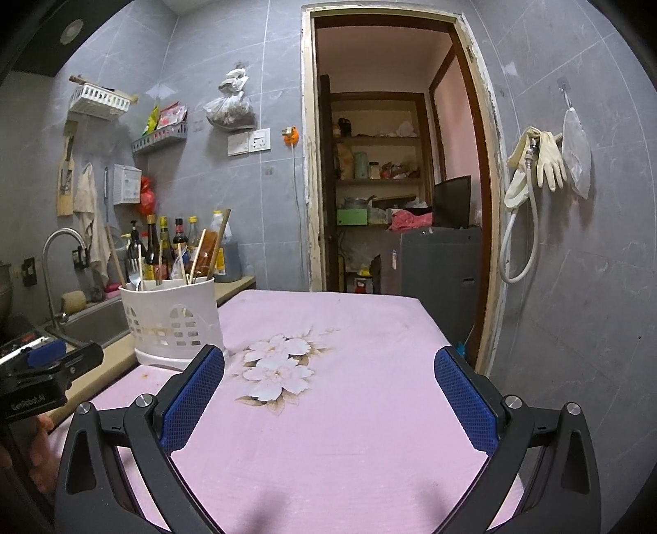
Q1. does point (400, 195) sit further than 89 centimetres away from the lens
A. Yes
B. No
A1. A

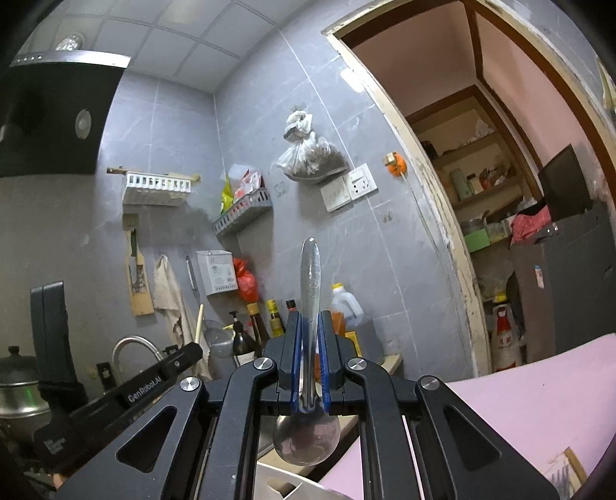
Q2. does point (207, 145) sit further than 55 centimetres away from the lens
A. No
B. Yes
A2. B

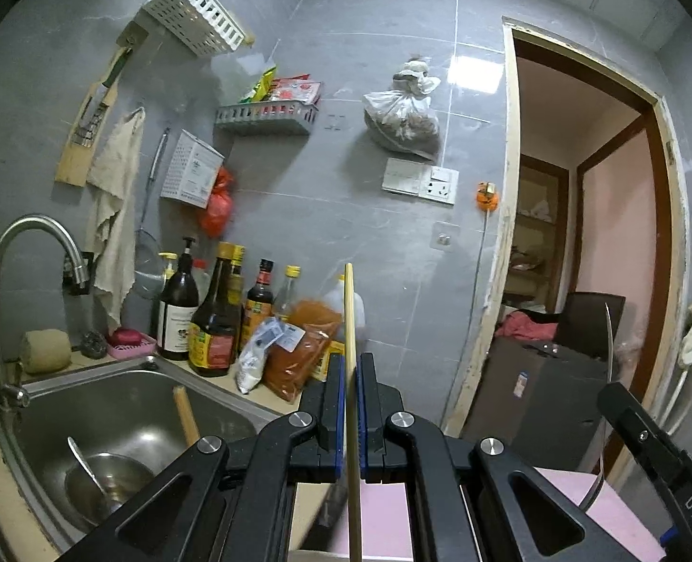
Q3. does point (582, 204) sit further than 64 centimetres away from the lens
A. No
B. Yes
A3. B

